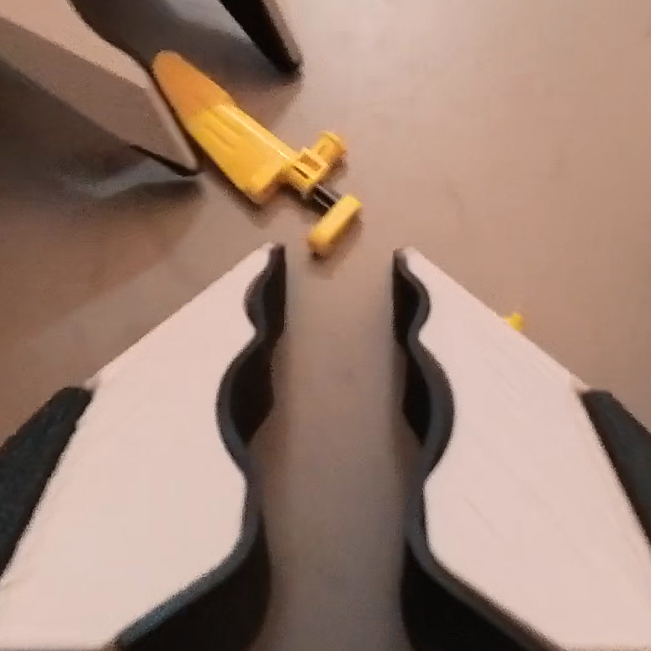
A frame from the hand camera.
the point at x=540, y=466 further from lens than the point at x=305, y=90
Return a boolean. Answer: False
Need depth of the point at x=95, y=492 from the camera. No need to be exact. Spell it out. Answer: Three inches.
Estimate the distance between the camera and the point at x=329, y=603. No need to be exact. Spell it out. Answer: Six inches.
